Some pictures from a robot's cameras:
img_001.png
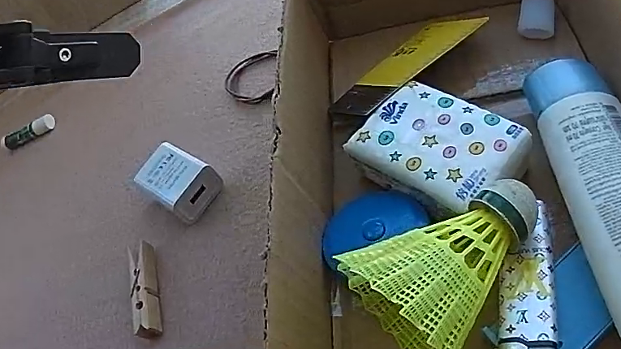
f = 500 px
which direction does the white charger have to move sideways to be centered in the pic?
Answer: Right.
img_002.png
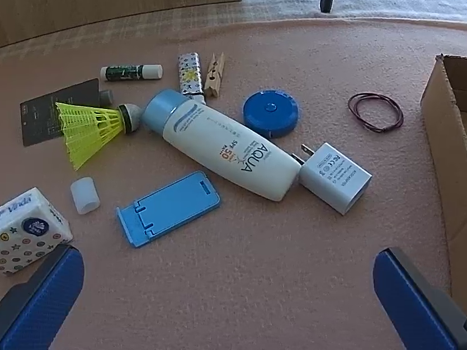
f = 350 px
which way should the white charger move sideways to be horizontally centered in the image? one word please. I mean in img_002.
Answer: Left.
